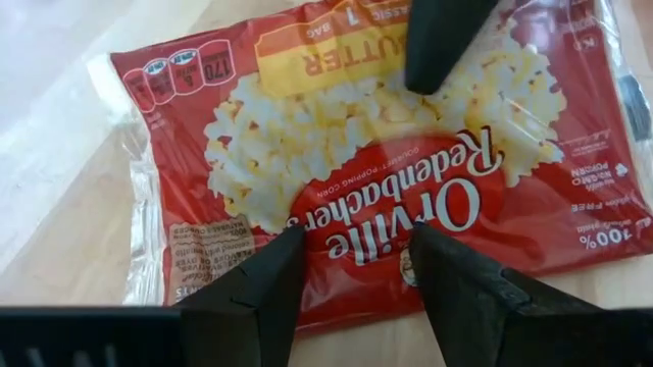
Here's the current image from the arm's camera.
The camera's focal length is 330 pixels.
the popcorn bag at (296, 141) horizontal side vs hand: left
